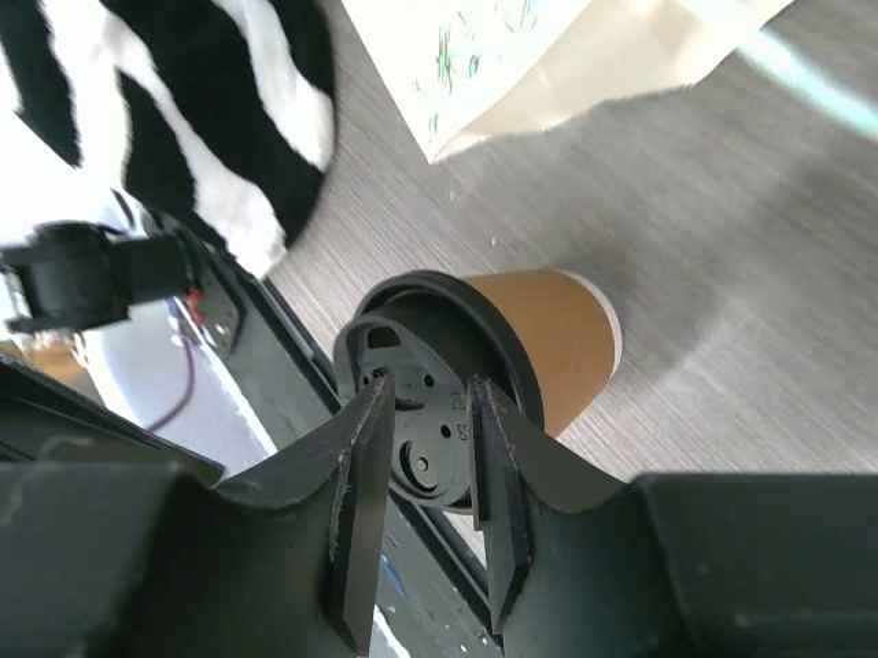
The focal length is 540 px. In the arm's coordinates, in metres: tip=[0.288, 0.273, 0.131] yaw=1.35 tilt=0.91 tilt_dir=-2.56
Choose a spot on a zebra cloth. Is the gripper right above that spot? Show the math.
Zebra cloth: at (190, 106)
Going straight down, the gripper lands at: (493, 366)
Gap right in the picture ≈ -0.224 m
Gap up in the picture ≈ 0.092 m
Picture right, in the arm's axes = (cos(yaw), sin(yaw)) = (cos(1.35), sin(1.35)) = (0.219, 0.976)
Picture up, in the arm's axes = (-sin(yaw), cos(yaw)) = (-0.976, 0.219)
Move = gap right × picture right + gap up × picture up = -0.224 × (0.219, 0.976) + 0.092 × (-0.976, 0.219) = (-0.139, -0.198) m
New position = tip + move = (0.288, 0.273) + (-0.139, -0.198) = (0.149, 0.075) m
Length of the move = √((-0.139)² + (-0.198)²) = 0.242 m
Lined up (within 0.02 m)? 0.242 ≥ 0.02, so no
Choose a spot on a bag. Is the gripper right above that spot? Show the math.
Bag: at (473, 71)
Going straight down, the gripper lands at: (493, 366)
Gap right in the picture ≈ 0.004 m
Gap up in the picture ≈ 0.083 m
Picture right, in the arm's axes = (cos(yaw), sin(yaw)) = (cos(1.35), sin(1.35)) = (0.219, 0.976)
Picture up, in the arm's axes = (-sin(yaw), cos(yaw)) = (-0.976, 0.219)
Move = gap right × picture right + gap up × picture up = 0.004 × (0.219, 0.976) + 0.083 × (-0.976, 0.219) = (-0.080, 0.022) m
New position = tip + move = (0.288, 0.273) + (-0.080, 0.022) = (0.208, 0.295) m
Length of the move = √((-0.080)² + 0.022²) = 0.083 m
Lined up (within 0.02 m)? 0.083 ≥ 0.02, so no
